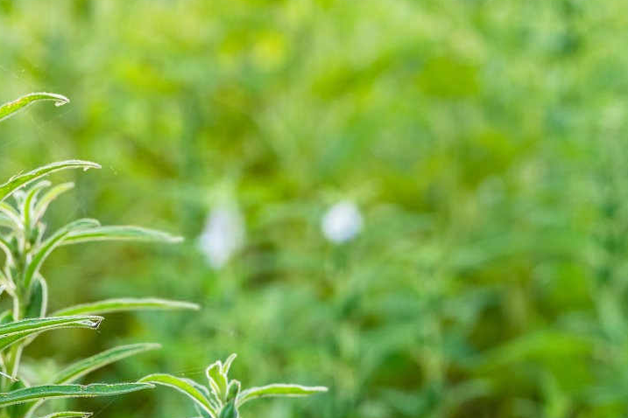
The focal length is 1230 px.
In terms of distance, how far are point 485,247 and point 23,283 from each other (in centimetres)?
223

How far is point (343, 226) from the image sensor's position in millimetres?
2289

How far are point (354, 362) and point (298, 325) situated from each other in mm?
621

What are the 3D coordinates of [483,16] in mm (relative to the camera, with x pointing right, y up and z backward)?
(529, 605, -3915)

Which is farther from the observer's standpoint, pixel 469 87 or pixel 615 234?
pixel 469 87

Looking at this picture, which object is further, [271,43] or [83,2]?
[271,43]

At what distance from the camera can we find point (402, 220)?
2.95 metres

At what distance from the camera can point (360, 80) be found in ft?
11.5

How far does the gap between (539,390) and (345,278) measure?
4.13 ft

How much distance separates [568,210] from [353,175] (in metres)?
1.03

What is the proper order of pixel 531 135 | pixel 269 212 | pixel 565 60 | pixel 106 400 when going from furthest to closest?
pixel 531 135 → pixel 565 60 → pixel 269 212 → pixel 106 400

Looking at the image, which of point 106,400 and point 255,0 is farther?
point 255,0

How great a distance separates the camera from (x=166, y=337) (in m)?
2.44

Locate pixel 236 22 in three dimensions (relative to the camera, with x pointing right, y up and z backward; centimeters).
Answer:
(-25, 58, -386)

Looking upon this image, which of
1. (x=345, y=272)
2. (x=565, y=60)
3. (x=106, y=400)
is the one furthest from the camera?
(x=565, y=60)

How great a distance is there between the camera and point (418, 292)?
243cm

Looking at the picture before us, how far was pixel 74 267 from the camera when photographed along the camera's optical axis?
11.5ft

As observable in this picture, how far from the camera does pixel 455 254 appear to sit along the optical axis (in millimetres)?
3004

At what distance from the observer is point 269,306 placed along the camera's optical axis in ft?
7.55

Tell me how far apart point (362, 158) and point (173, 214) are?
0.86 metres

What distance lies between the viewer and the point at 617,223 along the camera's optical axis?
2609mm

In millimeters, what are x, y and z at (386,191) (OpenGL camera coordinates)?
(234, 54, -3981)

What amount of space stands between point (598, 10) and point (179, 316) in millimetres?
2571
